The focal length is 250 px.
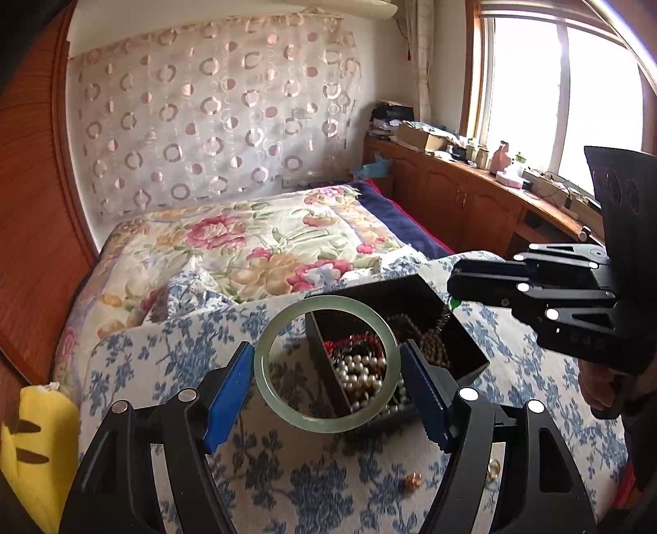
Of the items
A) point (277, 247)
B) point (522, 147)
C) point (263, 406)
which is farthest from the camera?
point (522, 147)

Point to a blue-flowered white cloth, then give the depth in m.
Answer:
[287,484], 0.146 m

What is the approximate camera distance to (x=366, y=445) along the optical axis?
176 millimetres

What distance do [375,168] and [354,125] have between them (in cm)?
53.8

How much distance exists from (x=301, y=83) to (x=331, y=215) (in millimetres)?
1264

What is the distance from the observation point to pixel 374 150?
6.326ft

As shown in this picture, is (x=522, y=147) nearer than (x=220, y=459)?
No

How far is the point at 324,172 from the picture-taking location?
2.019m

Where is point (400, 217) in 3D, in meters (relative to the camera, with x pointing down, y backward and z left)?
(-0.295, -1.146, -0.344)

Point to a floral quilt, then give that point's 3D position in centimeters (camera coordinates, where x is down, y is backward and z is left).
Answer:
(255, 242), at (-14.0, -93.5, 28.0)

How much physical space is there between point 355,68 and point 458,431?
2328 millimetres

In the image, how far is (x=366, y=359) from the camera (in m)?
0.221

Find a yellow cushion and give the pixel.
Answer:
(37,435)

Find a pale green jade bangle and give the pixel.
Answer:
[327, 363]

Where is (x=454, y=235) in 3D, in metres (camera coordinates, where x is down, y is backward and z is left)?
(-0.278, -1.455, -0.803)

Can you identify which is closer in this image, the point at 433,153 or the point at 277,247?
the point at 277,247

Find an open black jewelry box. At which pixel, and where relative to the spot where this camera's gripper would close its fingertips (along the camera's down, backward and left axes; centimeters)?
[472,349], offset (2.8, -6.3, -12.8)

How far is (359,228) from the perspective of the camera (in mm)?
1054

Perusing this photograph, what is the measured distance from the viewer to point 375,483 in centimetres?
14.9

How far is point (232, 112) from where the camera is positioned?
4.772 ft

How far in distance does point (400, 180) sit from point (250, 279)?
4.857 feet

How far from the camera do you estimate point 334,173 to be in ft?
6.742
